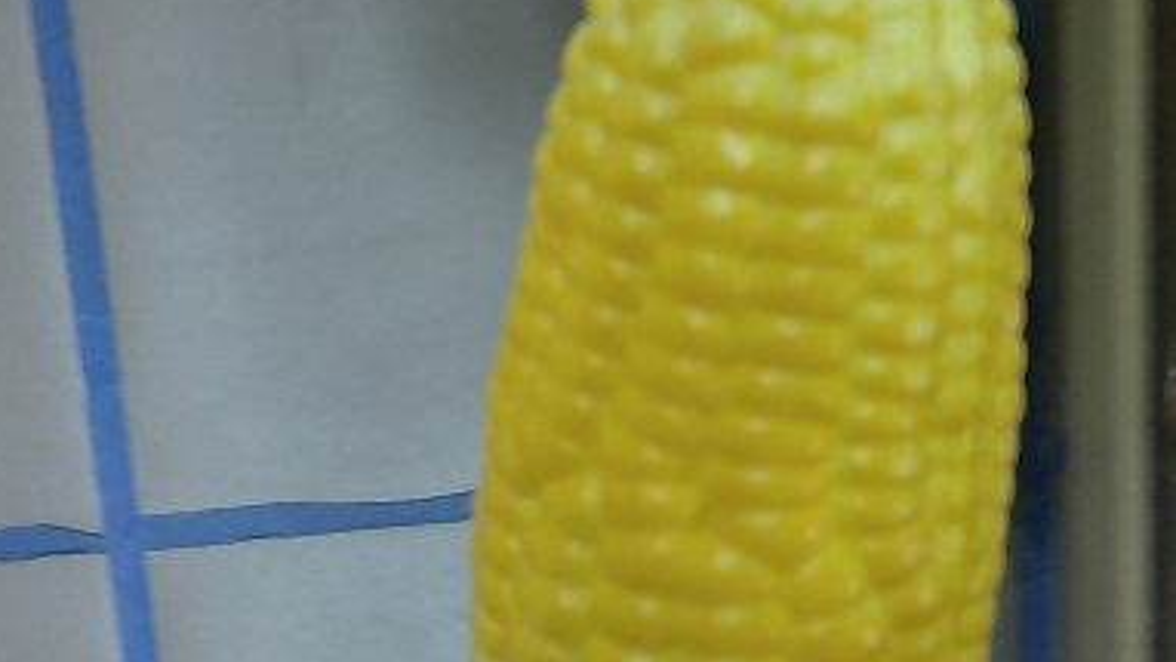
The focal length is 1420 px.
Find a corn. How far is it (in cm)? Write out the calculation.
Pixel: (761, 377)
Edge pixels: (523, 244), (1020, 294)
Span in pixels = √((1020 - 523)² + (294 - 244)²) = 500 px
Physical span ≈ 4.0 cm
Depth = focal length × physical span / span in pixels = 1420 × 4.0 / 500 = 11.4 cm
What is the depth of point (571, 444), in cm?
11.2
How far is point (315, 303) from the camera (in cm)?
38.3
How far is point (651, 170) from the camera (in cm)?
10.6
